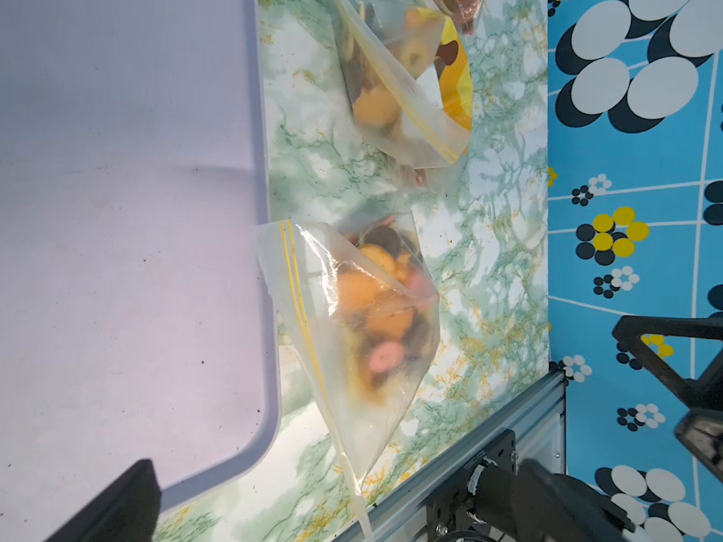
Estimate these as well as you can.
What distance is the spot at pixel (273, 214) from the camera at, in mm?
approx. 274 millimetres
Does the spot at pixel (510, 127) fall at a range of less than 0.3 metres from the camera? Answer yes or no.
no
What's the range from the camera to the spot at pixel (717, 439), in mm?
approx. 170 millimetres
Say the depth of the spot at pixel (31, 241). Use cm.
approx. 17.2 centimetres
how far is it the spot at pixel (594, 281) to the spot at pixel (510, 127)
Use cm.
approx. 30.8 centimetres
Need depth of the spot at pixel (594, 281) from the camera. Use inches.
approx. 26.4 inches
